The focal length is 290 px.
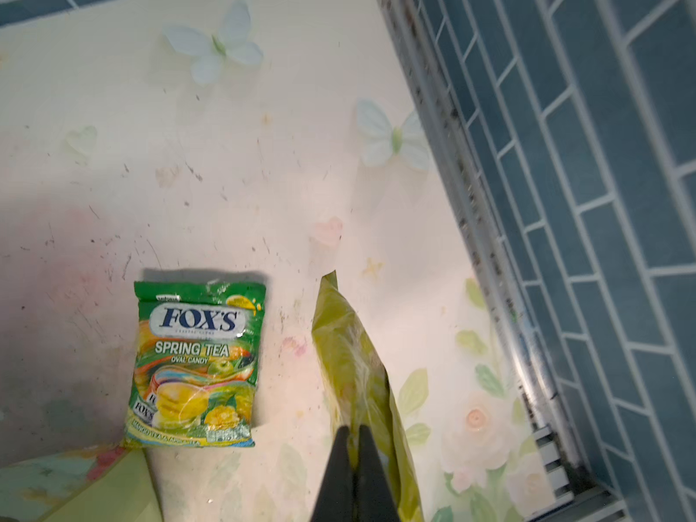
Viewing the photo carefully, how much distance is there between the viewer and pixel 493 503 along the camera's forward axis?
0.329m

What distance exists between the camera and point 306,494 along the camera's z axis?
0.309 meters

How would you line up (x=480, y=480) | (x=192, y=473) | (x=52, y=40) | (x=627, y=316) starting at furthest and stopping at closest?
(x=52, y=40)
(x=480, y=480)
(x=192, y=473)
(x=627, y=316)

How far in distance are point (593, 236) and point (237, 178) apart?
380 mm

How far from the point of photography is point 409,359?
0.339 metres

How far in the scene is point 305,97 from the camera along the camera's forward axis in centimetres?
37.5

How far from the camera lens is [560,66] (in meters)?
0.274

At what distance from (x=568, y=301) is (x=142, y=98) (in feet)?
1.784

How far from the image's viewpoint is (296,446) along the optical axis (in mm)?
314

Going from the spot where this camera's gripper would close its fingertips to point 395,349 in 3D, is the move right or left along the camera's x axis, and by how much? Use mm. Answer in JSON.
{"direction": "right", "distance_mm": 55}

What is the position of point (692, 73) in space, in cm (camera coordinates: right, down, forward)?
(22.1, -11.3, 19.3)

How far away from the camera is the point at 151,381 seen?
28.4 centimetres

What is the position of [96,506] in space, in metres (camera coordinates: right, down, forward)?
(-0.206, 0.187, 0.232)

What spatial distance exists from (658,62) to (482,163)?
20.2 centimetres

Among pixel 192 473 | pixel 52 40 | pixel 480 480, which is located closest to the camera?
pixel 192 473

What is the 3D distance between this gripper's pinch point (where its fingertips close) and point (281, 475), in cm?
28.0

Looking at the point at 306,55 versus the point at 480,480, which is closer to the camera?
the point at 480,480

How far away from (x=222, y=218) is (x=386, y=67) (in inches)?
10.93

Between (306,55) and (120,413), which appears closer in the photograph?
(120,413)

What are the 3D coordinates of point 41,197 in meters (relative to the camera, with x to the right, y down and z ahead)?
(-0.347, -0.066, 0.332)

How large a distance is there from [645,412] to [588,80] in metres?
0.291

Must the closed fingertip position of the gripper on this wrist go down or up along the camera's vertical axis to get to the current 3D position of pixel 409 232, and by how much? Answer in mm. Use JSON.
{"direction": "up", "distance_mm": 86}

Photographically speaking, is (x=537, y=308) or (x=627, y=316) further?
(x=537, y=308)

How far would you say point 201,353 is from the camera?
0.290m

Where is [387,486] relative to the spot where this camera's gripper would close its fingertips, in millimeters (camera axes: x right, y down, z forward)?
(9, -4, -26)

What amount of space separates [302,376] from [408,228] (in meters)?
0.204

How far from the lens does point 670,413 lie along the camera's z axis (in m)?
0.256
